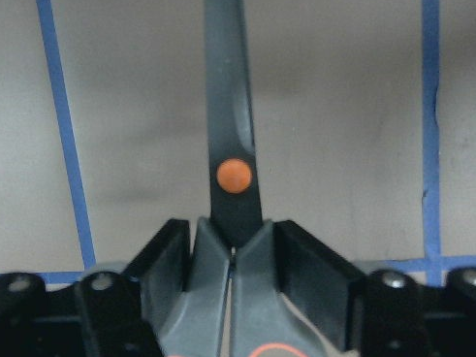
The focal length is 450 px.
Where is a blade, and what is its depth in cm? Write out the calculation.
Pixel: (235, 211)
Edges: (207, 71), (247, 69)
Size in the image = √((247 − 207)² + (71 − 69)²) = 40 px
Real size ≈ 1.3 cm
Depth = focal length × real size ÷ size in the image = 450 × 1.3 ÷ 40 = 14.6 cm
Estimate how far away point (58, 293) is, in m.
0.108
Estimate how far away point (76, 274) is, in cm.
32.9
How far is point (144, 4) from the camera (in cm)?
29.4
